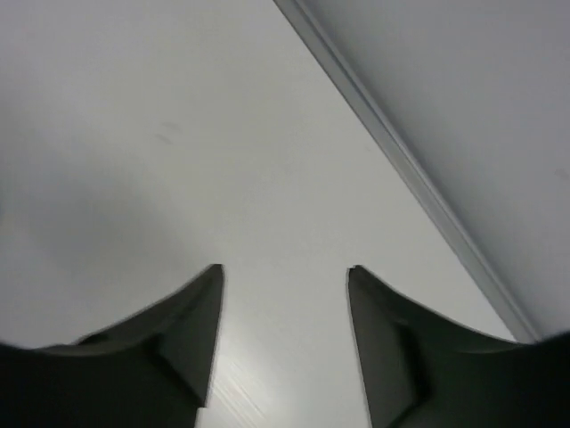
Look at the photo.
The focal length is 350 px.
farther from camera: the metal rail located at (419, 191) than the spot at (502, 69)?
yes
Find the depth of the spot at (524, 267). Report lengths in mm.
Estimated at 554 mm.
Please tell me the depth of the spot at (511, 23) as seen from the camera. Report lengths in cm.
It's roughly 36.6 cm from the lens.
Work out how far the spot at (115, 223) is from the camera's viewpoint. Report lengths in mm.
Roughly 340 mm.
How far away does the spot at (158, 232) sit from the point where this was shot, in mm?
I'd say 354 mm.
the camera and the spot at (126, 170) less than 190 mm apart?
no
